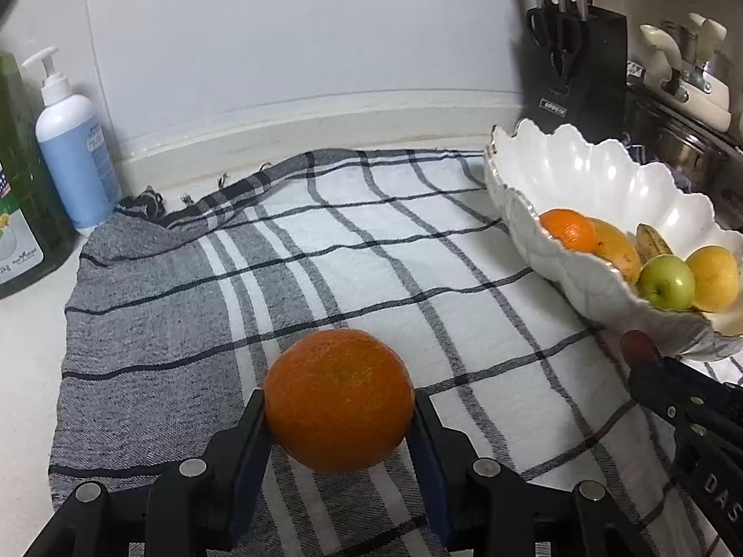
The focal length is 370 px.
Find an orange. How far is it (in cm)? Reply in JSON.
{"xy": [337, 396], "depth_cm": 9.4}
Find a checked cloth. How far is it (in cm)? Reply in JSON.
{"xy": [394, 246], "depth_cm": 26.3}
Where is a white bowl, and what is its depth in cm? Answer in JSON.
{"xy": [536, 170], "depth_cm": 29.6}
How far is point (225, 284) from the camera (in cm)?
24.0
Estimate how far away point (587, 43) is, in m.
0.26
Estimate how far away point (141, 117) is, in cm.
29.6
